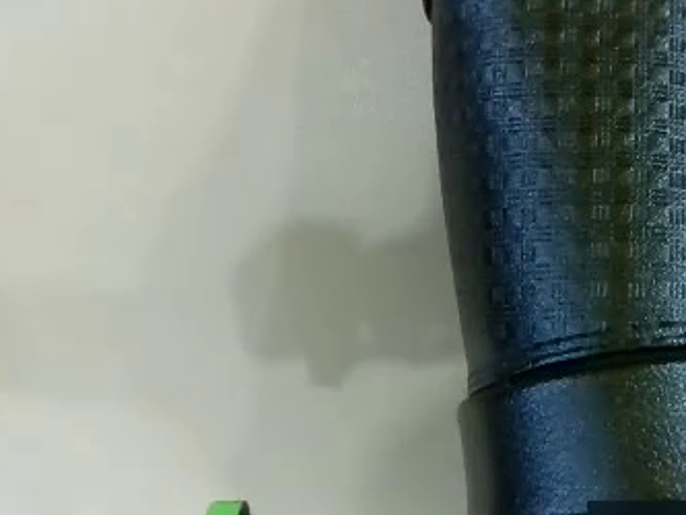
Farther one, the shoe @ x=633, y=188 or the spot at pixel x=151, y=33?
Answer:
The spot at pixel x=151, y=33
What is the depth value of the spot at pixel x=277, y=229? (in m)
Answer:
0.185 meters
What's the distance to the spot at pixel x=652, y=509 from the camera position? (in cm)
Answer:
9.6 centimeters
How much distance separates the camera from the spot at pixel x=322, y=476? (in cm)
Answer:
21.4 centimeters
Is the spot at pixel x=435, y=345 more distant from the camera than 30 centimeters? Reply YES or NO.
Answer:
NO
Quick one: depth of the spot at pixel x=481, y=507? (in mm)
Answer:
120 millimeters
